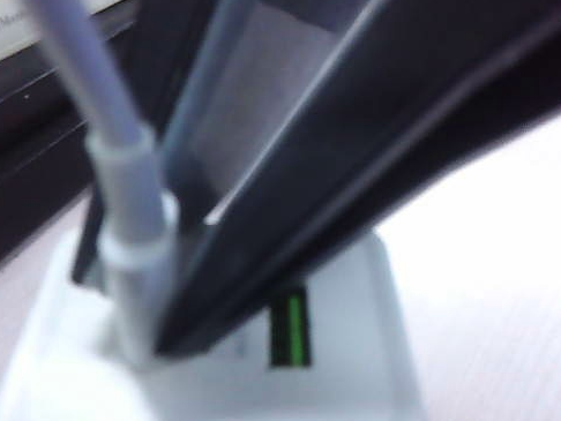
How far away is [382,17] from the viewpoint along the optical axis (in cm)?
4.4

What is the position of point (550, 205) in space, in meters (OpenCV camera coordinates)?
(0.125, -0.002, 0.242)

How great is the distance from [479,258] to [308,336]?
0.174 metres

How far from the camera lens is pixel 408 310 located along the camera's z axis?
0.621 ft

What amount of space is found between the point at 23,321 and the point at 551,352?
17.9cm

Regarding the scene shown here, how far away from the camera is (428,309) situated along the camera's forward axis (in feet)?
0.625

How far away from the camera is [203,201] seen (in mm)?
58

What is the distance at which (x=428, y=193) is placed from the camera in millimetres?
239

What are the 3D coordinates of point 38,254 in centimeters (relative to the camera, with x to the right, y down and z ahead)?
(-8.8, 1.6, 19.4)

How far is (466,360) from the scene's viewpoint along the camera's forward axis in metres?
0.177

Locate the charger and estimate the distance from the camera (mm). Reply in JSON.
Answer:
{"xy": [292, 415], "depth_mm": 52}

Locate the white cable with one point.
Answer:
(131,241)

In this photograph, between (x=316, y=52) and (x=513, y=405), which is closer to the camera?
(x=316, y=52)

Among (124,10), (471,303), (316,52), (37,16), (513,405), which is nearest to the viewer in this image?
(37,16)

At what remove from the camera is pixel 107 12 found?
241 mm

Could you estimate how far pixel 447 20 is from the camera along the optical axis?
4.1 centimetres

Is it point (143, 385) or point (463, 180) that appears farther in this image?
point (463, 180)

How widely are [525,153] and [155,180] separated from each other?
26.2 cm
